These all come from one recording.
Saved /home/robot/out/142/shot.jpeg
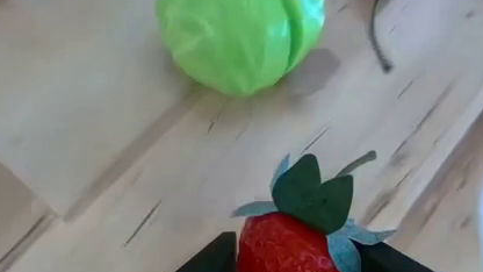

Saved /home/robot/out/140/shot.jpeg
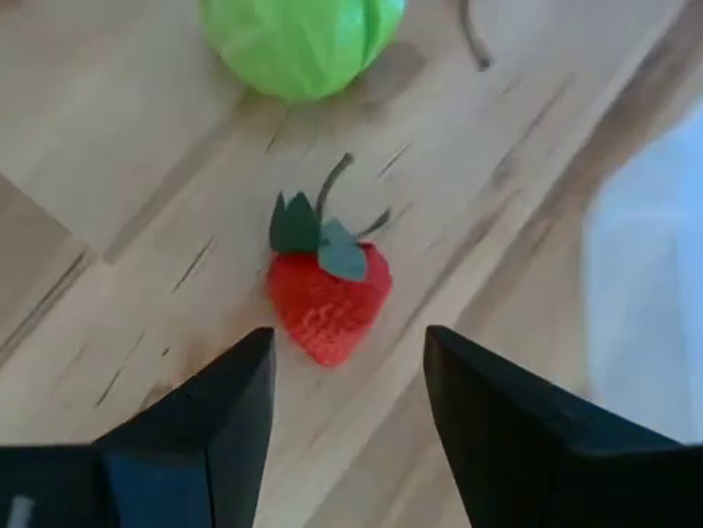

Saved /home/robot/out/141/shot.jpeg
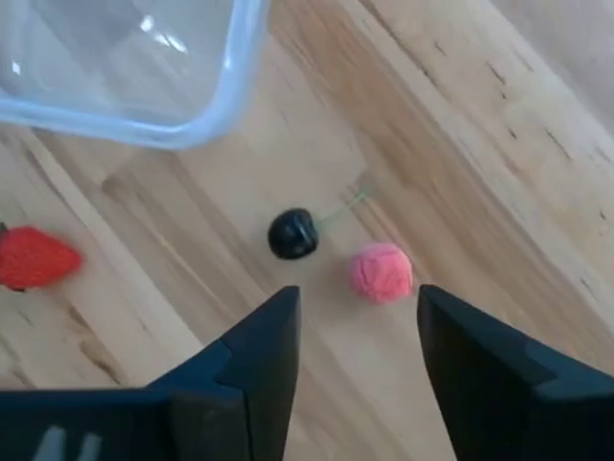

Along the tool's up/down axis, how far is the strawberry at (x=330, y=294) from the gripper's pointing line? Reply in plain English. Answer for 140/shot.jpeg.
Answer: Shift 0.005 m up to line up.
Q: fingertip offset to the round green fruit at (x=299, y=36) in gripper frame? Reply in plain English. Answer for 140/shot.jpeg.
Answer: To get to the round green fruit at (x=299, y=36): 0.012 m left, 0.067 m up and 0.030 m forward.
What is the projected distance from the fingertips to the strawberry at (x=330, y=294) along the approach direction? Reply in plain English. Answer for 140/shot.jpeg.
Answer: It's 0.018 m.
